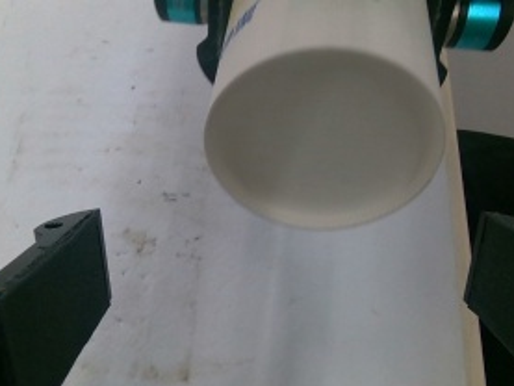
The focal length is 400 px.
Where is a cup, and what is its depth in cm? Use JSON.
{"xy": [325, 127], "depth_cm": 10.0}
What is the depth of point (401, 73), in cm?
8.8
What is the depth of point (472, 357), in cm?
20.3
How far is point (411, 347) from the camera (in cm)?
20.5
